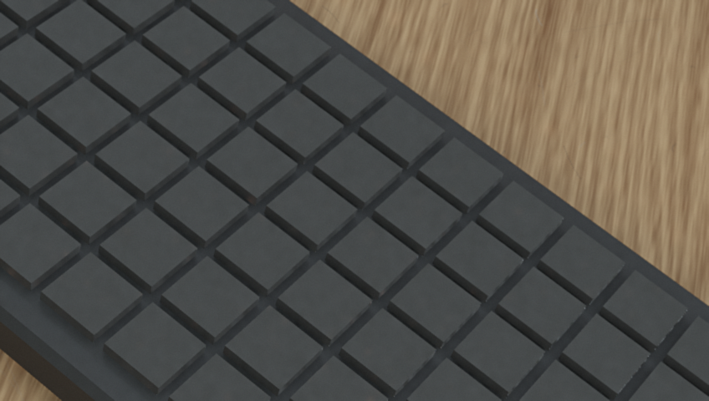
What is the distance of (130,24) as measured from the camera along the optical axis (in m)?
0.43

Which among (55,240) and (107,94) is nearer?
(55,240)

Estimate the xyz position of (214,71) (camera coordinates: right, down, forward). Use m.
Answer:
(-0.035, -0.033, 0.430)

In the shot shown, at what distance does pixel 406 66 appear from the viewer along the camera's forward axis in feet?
1.55

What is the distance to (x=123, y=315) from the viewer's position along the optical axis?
0.38 meters

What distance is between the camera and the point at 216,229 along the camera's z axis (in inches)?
15.70

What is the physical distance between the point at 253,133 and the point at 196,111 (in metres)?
0.01

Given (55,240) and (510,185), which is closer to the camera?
(55,240)

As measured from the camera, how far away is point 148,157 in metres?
0.41

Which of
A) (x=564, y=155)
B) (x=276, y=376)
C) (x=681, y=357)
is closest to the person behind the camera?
(x=276, y=376)

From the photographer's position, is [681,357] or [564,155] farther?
[564,155]

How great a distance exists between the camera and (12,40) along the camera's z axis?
425 mm

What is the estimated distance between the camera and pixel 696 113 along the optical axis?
0.49m

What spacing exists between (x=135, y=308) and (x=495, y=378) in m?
0.08

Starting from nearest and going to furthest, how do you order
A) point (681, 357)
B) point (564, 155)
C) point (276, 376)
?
point (276, 376) → point (681, 357) → point (564, 155)

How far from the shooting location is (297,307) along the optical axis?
0.39 meters

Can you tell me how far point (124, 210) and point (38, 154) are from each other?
0.082 ft

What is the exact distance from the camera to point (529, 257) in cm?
42.0

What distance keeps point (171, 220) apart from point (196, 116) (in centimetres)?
3.2

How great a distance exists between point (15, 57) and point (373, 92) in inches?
3.58

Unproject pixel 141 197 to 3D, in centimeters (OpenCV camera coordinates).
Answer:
(-5.0, -0.1, 40.2)

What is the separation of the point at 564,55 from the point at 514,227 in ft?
0.28

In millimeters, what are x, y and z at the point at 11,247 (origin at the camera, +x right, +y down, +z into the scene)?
(-77, 11, 382)
